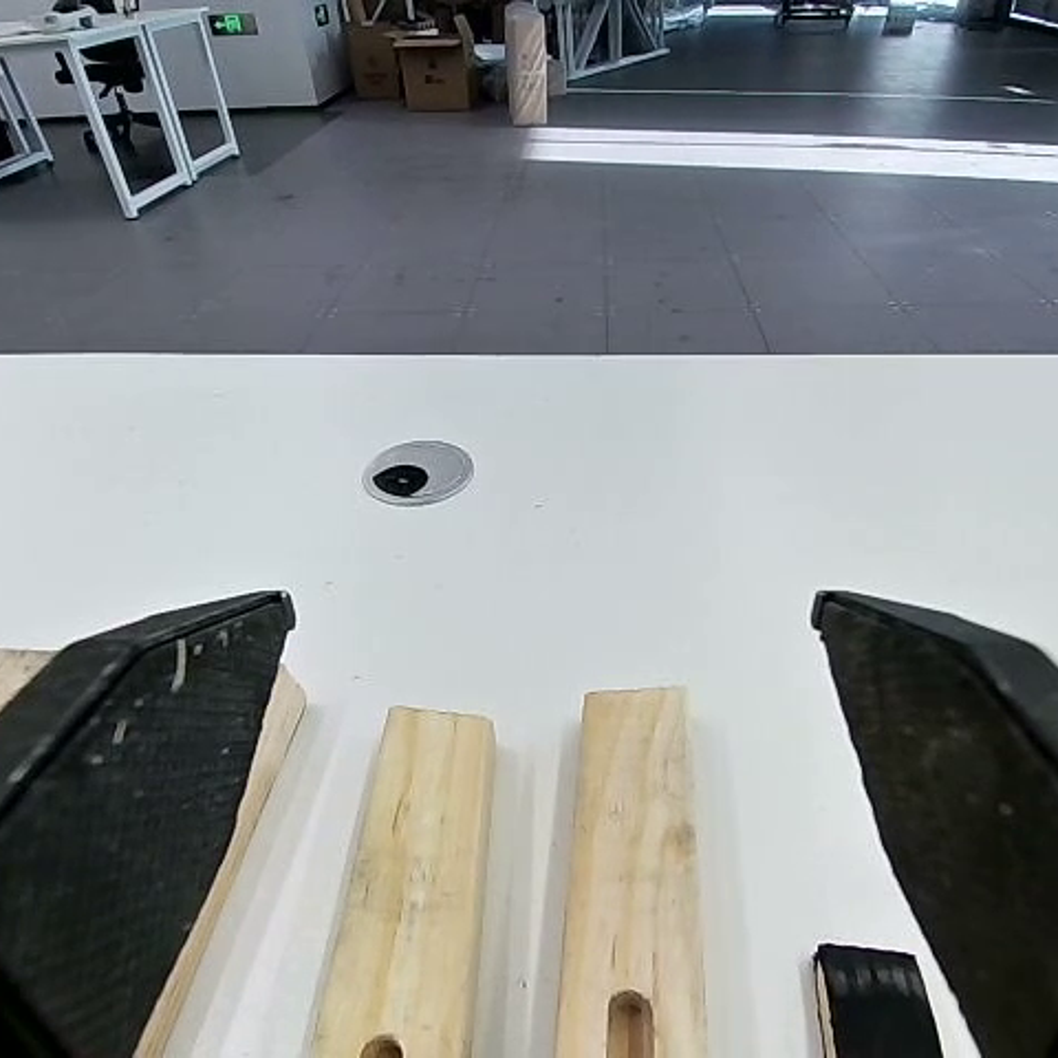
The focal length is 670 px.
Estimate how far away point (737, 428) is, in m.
0.38
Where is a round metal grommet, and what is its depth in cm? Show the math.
Position in the image: (417, 472)
Edges: (364, 473), (472, 473)
Apparent size = 472 - 364 = 108 px
Actual size ~ 5.8 cm
Distance from the camera = focal length * actual size / apparent size = 670 * 5.8 / 108 = 36.0 cm
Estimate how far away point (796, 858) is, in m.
0.21
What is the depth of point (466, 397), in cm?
41.3
